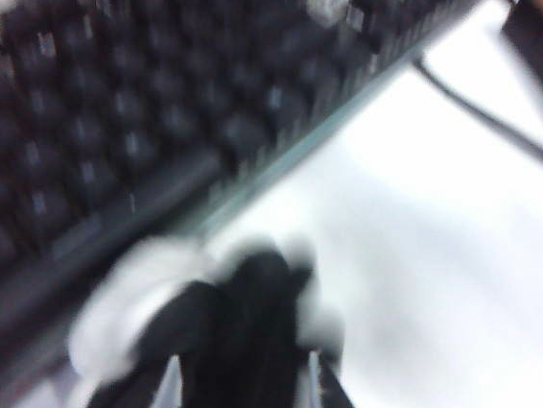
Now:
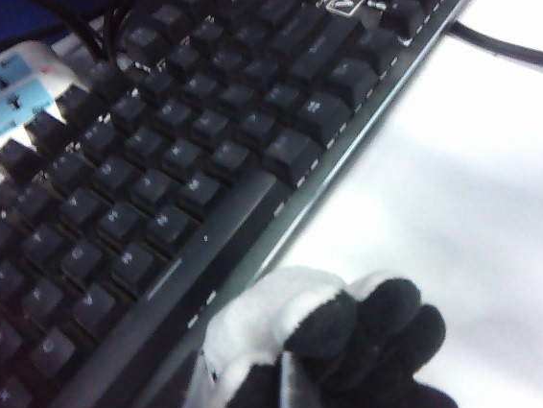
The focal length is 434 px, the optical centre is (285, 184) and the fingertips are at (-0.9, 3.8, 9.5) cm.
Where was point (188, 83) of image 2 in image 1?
[150, 30]
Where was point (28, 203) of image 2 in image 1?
out of view
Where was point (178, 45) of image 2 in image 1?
out of view
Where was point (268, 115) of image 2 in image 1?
[226, 89]
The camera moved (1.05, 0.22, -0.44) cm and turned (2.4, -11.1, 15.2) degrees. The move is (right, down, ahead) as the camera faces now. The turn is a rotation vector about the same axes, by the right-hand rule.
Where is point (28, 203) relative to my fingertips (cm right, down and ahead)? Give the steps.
Match in image 1: out of view, so can't triangulate
Estimated depth ≈ 18.1 cm
Right of the camera = (x - centre x) × depth / focal length = (28 - 285) × 18.1 / 434 = -10.7 cm
Down from the camera = (y - centre y) × depth / focal length = (203 - 184) × 18.1 / 434 = 0.8 cm
Offset = (right, down, depth) - fingertips = (-10.7, 0.8, 18.1) - (-0.9, 3.8, 9.5) = (-9.8, -3.0, 8.6) cm
Is that point where the fingertips would close? no
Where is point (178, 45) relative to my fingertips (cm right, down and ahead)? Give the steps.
Match in image 1: out of view, so can't triangulate
Estimated depth ≈ 22.1 cm
Right of the camera = (x - centre x) × depth / focal length = (178 - 285) × 22.1 / 434 = -5.4 cm
Down from the camera = (y - centre y) × depth / focal length = (45 - 184) × 22.1 / 434 = -7.1 cm
Offset = (right, down, depth) - fingertips = (-5.4, -7.1, 22.1) - (-0.9, 3.8, 9.5) = (-4.5, -10.9, 12.6) cm
Is that point where the fingertips would close? no
